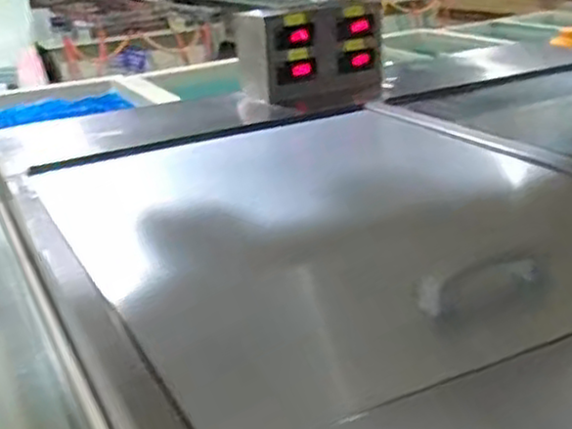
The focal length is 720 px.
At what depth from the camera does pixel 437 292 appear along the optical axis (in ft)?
2.286

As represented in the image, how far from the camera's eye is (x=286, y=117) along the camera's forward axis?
5.096ft

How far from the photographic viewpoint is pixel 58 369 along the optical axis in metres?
0.739

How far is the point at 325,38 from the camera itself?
1636 millimetres

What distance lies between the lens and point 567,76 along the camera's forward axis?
1943mm

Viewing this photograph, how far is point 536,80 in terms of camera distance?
2.023 metres

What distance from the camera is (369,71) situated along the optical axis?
5.603 ft

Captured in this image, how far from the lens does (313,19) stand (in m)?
1.602
